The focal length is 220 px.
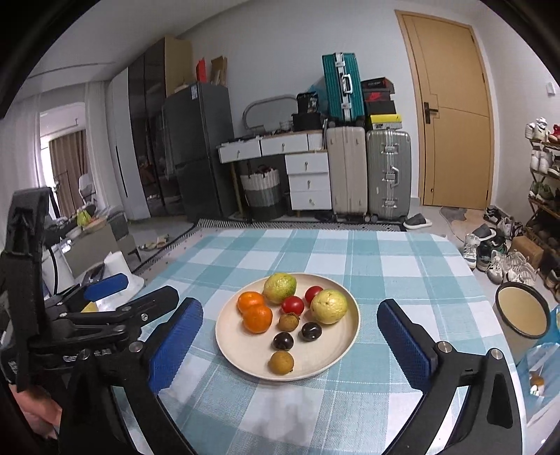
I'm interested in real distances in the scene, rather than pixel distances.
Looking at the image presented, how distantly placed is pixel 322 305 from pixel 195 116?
1.96 meters

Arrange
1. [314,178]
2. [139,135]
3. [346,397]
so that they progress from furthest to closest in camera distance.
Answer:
1. [139,135]
2. [314,178]
3. [346,397]

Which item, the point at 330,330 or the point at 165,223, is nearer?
the point at 330,330

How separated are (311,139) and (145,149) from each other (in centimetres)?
212.4

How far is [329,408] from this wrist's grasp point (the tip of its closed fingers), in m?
0.14

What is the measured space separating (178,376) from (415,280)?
1.258 feet

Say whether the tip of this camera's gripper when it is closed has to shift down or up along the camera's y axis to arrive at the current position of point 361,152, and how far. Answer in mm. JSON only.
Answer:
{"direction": "up", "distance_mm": 715}

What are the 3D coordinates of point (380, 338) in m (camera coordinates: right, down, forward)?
(0.114, 0.120, 0.233)

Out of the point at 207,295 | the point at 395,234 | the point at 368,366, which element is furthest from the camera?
the point at 395,234

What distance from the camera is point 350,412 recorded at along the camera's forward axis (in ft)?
0.51

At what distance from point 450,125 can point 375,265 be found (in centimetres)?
218.9

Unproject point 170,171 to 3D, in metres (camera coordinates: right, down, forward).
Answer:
(-1.370, -0.809, 2.091)

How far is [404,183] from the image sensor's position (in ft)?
4.84

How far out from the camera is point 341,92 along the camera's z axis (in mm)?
1367

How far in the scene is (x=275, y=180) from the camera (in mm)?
1787

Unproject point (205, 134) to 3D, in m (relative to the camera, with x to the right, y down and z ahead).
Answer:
(-0.740, -0.945, 1.611)

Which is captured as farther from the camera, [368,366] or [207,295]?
[207,295]

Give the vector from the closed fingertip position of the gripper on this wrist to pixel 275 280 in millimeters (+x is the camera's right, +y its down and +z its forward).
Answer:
(-20, 16, 163)

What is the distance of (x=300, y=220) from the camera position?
5.769ft

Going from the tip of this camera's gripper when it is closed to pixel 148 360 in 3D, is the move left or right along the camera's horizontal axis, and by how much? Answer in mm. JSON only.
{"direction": "left", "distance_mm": 50}

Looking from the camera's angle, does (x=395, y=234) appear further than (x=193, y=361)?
Yes

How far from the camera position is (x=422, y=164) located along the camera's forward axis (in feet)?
5.76

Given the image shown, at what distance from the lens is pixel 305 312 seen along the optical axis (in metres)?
0.29

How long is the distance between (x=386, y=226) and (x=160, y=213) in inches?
103.63

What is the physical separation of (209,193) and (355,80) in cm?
161.7

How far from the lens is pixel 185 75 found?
156.6 centimetres

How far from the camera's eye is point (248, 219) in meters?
1.91
